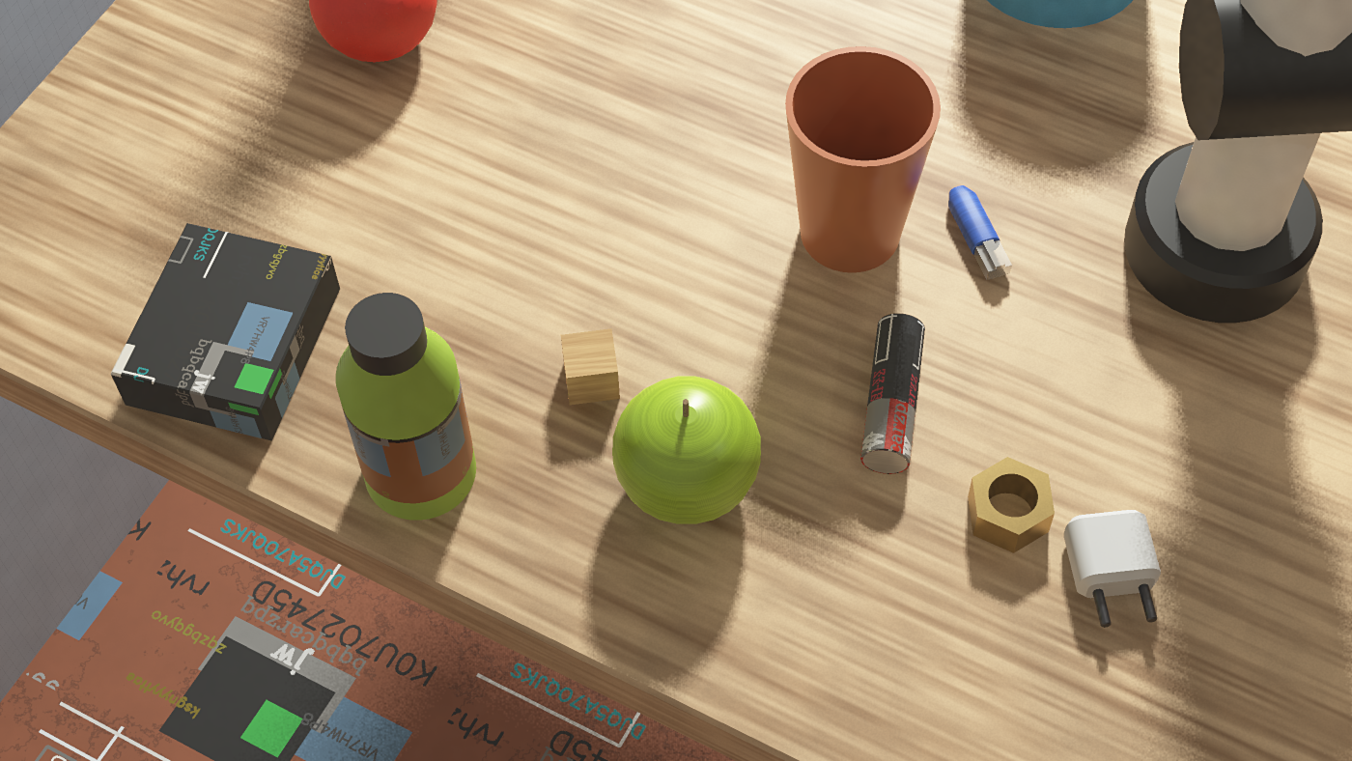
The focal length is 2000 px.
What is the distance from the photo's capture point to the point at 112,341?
901 mm

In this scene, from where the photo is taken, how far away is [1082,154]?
950 mm

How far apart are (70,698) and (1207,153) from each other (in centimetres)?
122.7

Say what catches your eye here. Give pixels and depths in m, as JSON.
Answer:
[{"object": "cup", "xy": [858, 126], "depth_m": 0.901}, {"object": "nut", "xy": [1018, 485], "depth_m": 0.846}]

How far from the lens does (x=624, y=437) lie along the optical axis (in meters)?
0.82

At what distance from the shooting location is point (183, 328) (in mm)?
871

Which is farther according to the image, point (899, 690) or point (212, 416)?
point (212, 416)

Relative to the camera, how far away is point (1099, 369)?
0.89 meters

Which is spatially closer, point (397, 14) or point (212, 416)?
point (212, 416)

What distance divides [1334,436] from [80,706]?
1.21 m

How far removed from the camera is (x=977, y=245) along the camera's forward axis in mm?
911

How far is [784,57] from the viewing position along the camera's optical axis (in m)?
0.98

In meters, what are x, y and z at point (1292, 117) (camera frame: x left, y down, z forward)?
(-0.242, -0.103, 0.787)

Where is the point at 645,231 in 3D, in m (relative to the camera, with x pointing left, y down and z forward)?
(0.014, -0.069, 0.929)

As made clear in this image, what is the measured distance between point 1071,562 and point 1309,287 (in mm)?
189

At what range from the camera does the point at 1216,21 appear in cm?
78.0

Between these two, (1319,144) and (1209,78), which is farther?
(1319,144)
